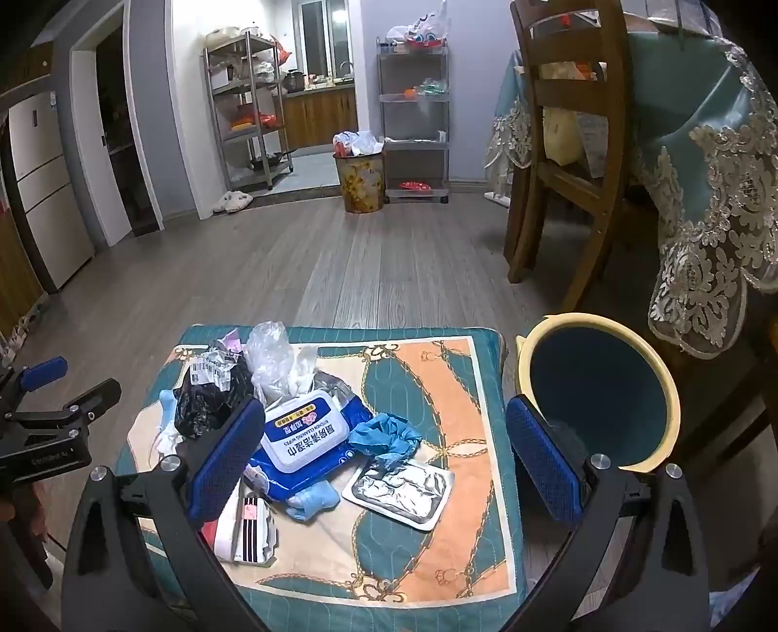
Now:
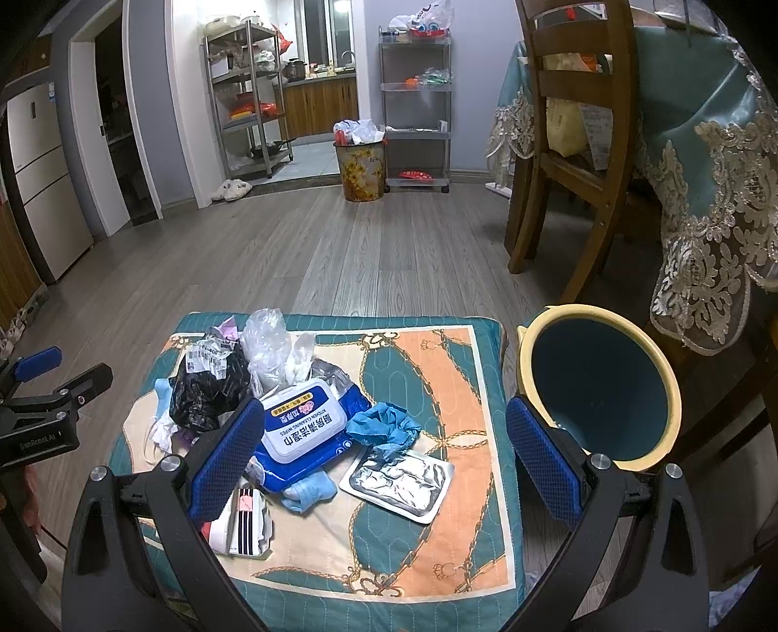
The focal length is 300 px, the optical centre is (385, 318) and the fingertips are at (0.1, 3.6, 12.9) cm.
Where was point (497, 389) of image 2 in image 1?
[497, 399]
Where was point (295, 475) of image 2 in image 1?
[299, 484]
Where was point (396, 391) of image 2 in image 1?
[397, 401]
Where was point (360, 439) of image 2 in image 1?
[362, 449]
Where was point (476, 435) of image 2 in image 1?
[476, 444]
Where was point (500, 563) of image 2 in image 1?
[500, 569]
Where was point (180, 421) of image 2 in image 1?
[185, 431]
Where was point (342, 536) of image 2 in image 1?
[345, 544]
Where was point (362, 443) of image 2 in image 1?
[364, 453]
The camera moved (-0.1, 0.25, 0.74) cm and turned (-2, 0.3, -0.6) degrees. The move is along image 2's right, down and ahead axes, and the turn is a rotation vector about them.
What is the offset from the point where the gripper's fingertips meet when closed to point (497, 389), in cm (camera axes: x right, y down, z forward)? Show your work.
Match in image 1: (497, 399)
Lens distortion: small
Corrected for the turn = (497, 399) rotated by (2, -0.3, 0.6) degrees = (493, 389)
Shift in x = 493 - 497 = -4 px, too small to triangulate
Estimated depth ≈ 32.8 cm
Right of the camera ≈ 13.2 cm
Down from the camera ≈ 8.4 cm
Offset = (right, down, depth) - fingertips = (13.2, 8.4, 32.8) - (0.1, 3.6, 12.9) = (13.1, 4.8, 19.9) cm
If I closed now, would that point be between the fingertips? no
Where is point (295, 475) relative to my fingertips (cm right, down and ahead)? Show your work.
Match in image 1: (299, 484)
Lens distortion: too large to triangulate
Estimated depth ≈ 23.6 cm
Right of the camera ≈ -8.1 cm
Down from the camera ≈ 14.3 cm
Offset = (right, down, depth) - fingertips = (-8.1, 14.3, 23.6) - (0.1, 3.6, 12.9) = (-8.2, 10.7, 10.7) cm
If I closed now, would that point be between the fingertips? no
